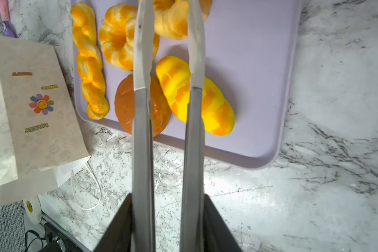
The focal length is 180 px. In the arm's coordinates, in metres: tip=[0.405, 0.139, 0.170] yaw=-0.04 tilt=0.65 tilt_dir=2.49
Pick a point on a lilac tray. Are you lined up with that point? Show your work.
Lilac tray: pixel (252, 61)
Going straight down, the gripper lands at: (231, 133)
Gap right in the image: about 0.022 m
Gap up in the image: about 0.084 m
Image right, in the arm's axes = (cos(yaw), sin(yaw)) = (cos(-0.04), sin(-0.04)) = (0.999, -0.040)
Image up, in the arm's axes = (-sin(yaw), cos(yaw)) = (0.040, 0.999)
Move = gap right * image right + gap up * image up = 0.022 * (0.999, -0.040) + 0.084 * (0.040, 0.999) = (0.025, 0.083) m
New position = tip + move = (0.405, 0.139) + (0.025, 0.083) = (0.430, 0.222) m
Length of the move = sqrt(0.025^2 + 0.083^2) = 0.087 m
Lined up (within 0.02 m)? 0.087 >= 0.02, so no
